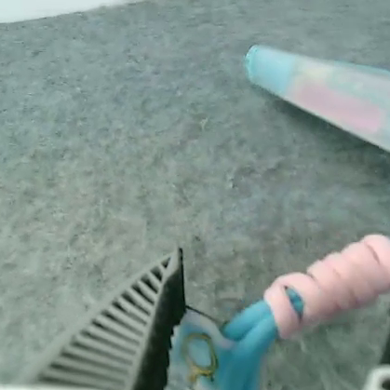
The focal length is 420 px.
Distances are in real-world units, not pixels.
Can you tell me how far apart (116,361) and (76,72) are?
0.234 metres

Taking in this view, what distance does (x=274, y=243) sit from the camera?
21.4 cm

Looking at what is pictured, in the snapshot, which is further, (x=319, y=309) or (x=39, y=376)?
(x=319, y=309)

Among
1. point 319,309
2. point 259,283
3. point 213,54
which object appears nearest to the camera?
point 319,309

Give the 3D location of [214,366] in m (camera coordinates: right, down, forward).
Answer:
(0.006, 0.048, 0.121)

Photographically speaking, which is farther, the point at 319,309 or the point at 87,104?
the point at 87,104

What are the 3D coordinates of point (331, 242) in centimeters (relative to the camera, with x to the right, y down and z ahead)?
(6.9, 2.4, 21.2)

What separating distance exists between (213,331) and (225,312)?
0.270 ft

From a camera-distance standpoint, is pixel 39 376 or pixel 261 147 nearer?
pixel 39 376

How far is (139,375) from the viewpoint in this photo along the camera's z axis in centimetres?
8.1

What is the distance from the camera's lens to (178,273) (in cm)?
11.4

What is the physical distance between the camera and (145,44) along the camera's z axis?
29.0cm

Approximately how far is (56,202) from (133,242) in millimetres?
49

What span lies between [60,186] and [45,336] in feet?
0.257

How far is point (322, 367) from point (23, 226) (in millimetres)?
161

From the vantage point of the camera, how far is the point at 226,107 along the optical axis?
26.0 cm

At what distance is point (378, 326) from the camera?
189 millimetres

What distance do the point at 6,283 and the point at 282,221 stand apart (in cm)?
14.0

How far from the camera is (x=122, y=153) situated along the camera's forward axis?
9.66 inches

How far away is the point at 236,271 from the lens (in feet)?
0.684

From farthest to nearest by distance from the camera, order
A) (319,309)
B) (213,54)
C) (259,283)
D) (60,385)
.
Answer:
(213,54)
(259,283)
(319,309)
(60,385)

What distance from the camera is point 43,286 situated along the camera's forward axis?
210 millimetres

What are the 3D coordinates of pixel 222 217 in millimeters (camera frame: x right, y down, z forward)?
(15, 12, 222)
